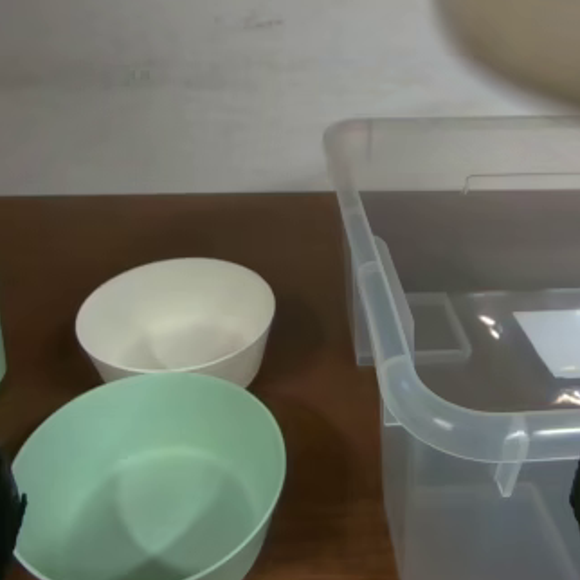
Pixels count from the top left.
[request] Would the gripper still be short of the bowl at column 179, row 317 after advancing 60 centimetres in the direction it points?
A. No B. Yes
[reply] A
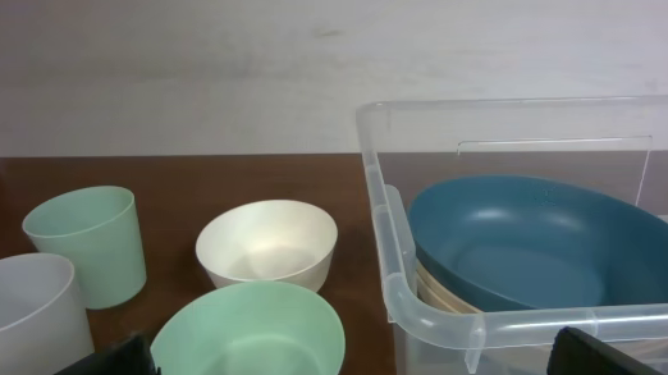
[request] Would the gripper still be short of the pale green cup at column 106, row 250 after advancing 35 centimetres in the direction it points?
A. Yes B. No
[reply] B
